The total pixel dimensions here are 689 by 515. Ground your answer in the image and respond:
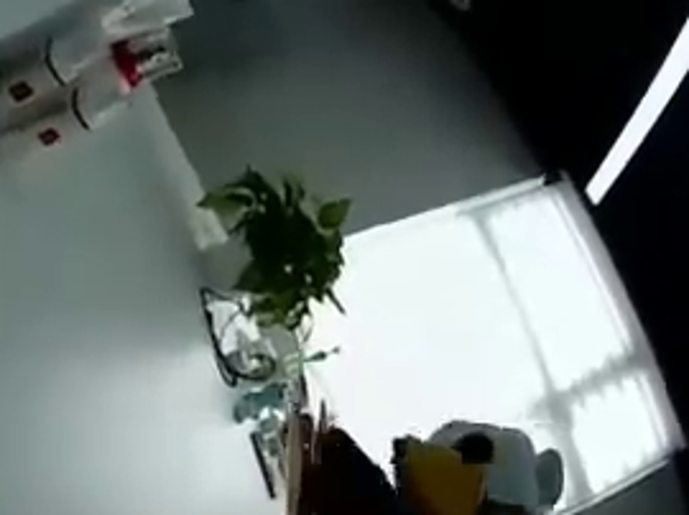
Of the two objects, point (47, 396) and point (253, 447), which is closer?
point (47, 396)

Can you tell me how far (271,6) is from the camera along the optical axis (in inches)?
132.08

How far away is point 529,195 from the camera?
298.9 centimetres

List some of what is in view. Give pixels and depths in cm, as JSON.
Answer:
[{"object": "potted plant", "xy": [284, 240], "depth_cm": 122.4}, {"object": "plush toy", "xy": [475, 508], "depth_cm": 24.1}]

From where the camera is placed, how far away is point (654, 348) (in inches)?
104.12

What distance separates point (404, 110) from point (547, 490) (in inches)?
118.28

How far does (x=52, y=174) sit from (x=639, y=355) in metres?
2.97

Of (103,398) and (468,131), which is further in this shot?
(468,131)

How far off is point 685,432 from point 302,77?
9.989 feet

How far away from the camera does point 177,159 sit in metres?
1.38

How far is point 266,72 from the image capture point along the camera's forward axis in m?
3.15

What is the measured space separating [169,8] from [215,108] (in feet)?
9.34

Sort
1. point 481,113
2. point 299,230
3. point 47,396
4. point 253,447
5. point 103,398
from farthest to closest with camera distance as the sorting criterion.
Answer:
point 481,113, point 299,230, point 253,447, point 103,398, point 47,396

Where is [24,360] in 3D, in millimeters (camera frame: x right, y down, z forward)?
(-216, 68, 314)

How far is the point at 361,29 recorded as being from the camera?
3314 millimetres

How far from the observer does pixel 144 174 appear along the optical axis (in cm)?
91.6

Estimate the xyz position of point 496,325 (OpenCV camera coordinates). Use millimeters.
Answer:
(787, 338, 2694)

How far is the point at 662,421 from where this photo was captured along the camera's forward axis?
2504 millimetres
